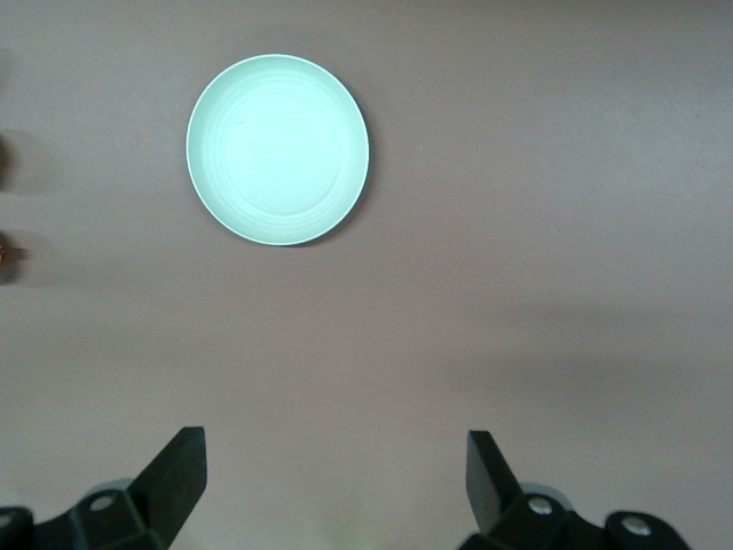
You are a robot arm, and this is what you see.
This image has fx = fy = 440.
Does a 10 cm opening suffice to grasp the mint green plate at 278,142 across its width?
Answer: no
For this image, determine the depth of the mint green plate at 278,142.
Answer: The z-distance from the camera to the mint green plate at 278,142 is 56.1 cm.
